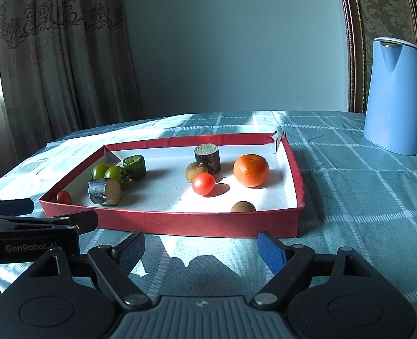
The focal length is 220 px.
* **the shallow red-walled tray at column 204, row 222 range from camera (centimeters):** 19
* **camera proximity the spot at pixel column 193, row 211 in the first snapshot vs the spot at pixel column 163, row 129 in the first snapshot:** spot at pixel column 193, row 211 in the first snapshot
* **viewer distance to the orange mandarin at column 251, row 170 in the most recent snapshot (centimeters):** 26
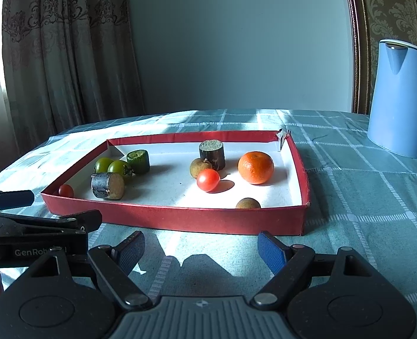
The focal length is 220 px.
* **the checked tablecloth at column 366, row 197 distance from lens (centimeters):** 22
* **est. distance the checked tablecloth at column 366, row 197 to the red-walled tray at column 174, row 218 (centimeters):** 22
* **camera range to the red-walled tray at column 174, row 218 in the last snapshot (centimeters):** 19
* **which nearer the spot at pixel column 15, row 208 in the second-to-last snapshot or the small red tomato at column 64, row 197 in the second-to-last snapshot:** spot at pixel column 15, row 208 in the second-to-last snapshot
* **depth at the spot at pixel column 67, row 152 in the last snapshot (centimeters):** 46
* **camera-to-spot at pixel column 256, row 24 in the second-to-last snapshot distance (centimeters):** 89
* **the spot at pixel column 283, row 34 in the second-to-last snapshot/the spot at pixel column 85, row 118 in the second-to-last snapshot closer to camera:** spot at pixel column 283, row 34 in the second-to-last snapshot
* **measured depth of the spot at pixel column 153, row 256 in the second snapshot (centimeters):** 18
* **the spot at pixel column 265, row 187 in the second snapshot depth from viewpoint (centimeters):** 26
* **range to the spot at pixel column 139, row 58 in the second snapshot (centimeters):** 122
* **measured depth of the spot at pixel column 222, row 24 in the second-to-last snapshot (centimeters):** 95
